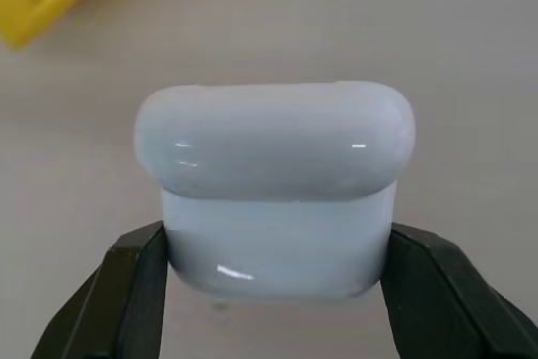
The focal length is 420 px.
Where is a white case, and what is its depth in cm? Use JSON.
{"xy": [274, 198], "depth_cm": 8.2}
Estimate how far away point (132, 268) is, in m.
0.075
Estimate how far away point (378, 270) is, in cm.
9.0
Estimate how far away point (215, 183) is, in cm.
7.8
